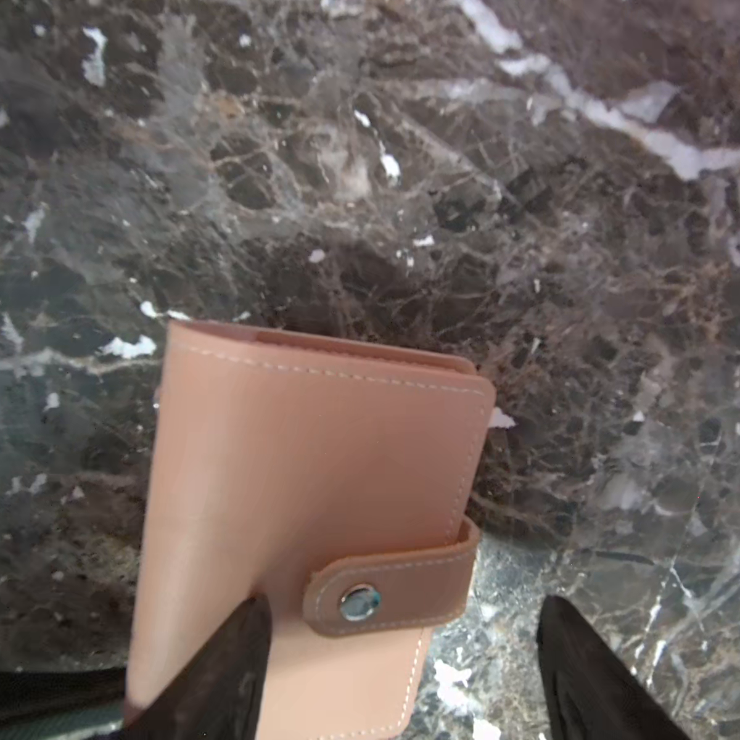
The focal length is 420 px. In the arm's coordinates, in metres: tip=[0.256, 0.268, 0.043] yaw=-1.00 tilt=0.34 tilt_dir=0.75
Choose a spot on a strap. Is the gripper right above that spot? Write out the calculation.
Strap: at (419, 581)
Where the gripper would land: (397, 602)
Offset right in the picture ≈ 0.005 m
Offset up in the picture ≈ 0.004 m
Picture right, in the arm's axes = (cos(yaw), sin(yaw)) = (cos(-1.00), sin(-1.00)) = (0.540, -0.841)
Picture up, in the arm's axes = (-sin(yaw), cos(yaw)) = (0.841, 0.540)
Move = offset right * picture right + offset up * picture up = 0.005 * (0.540, -0.841) + 0.004 * (0.841, 0.540) = (0.006, -0.002) m
Target = tip + move = (0.256, 0.268) + (0.006, -0.002) = (0.262, 0.266) m
Length of the move = sqrt(0.006^2 + (-0.002)^2) = 0.006 m
Lined up (within 0.02 m)? 0.006 < 0.02, so yes
